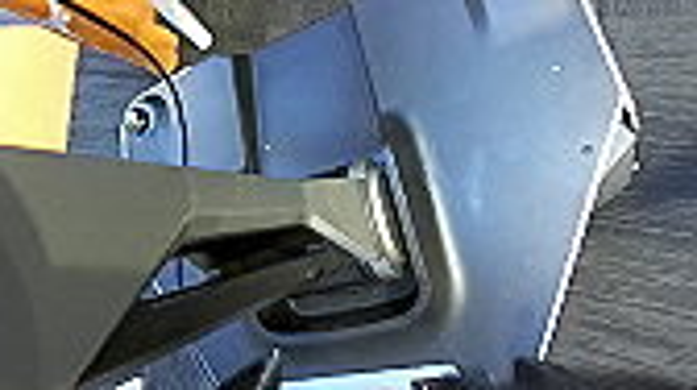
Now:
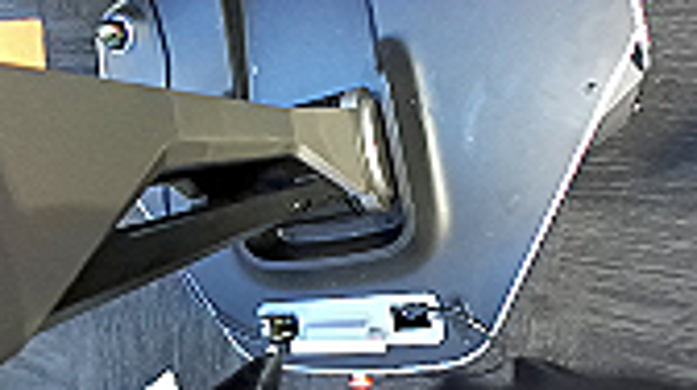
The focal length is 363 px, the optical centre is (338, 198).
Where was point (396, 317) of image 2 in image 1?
out of view
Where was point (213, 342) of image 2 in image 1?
out of view
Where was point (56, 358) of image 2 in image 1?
out of view
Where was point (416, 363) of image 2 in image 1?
out of view
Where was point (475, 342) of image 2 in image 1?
out of view
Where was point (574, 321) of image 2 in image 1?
out of view
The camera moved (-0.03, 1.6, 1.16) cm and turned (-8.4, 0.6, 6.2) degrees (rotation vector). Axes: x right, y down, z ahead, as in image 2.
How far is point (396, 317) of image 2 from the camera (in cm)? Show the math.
Same point in image 1: out of view, so can't triangulate
Estimated depth ≈ 40.1 cm
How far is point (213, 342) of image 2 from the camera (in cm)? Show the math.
Same point in image 1: out of view, so can't triangulate
Estimated depth ≈ 90.9 cm
